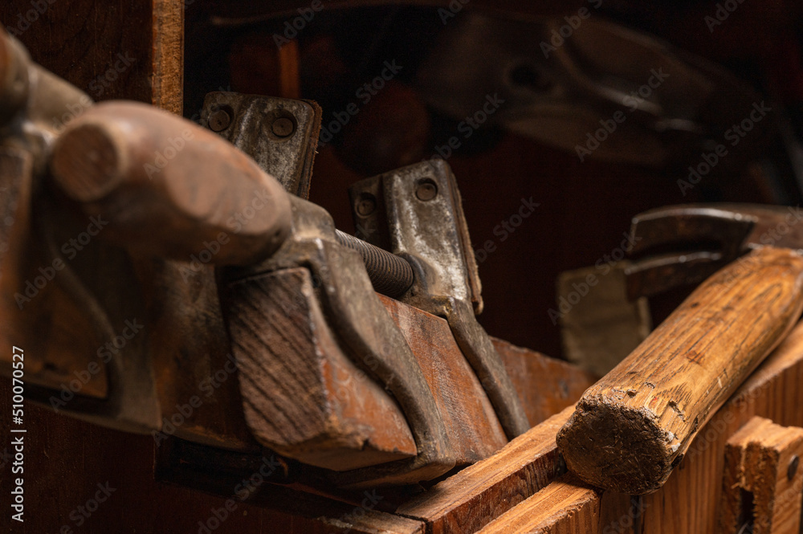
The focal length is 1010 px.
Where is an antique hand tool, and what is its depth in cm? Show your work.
Location: (276, 250)
Endpoints: (74, 122), (527, 424)
Span in the image = sqrt((527 - 74)^2 + (424 - 122)^2) = 544 px
Physical span ≈ 17.7 cm
Distance from the camera = focal length * physical span / span in the image = 1010 * 17.7 / 544 = 32.9 cm
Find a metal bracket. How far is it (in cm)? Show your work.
Location: (363, 341)
Endpoints: (293, 199), (435, 476)
Span in the image = sqrt((435 - 293)^2 + (476 - 199)^2) = 311 px
Physical span ≈ 11.1 cm
Distance from the camera = focal length * physical span / span in the image = 1010 * 11.1 / 311 = 36.0 cm
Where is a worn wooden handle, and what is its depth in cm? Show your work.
Location: (169, 185)
Endpoints: (58, 140), (287, 234)
Span in the image = sqrt((287 - 58)^2 + (234 - 140)^2) = 248 px
Physical span ≈ 7.3 cm
Distance from the camera = focal length * physical span / span in the image = 1010 * 7.3 / 248 = 29.7 cm
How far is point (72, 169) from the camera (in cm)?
28.8
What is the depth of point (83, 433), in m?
0.450
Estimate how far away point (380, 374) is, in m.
0.359
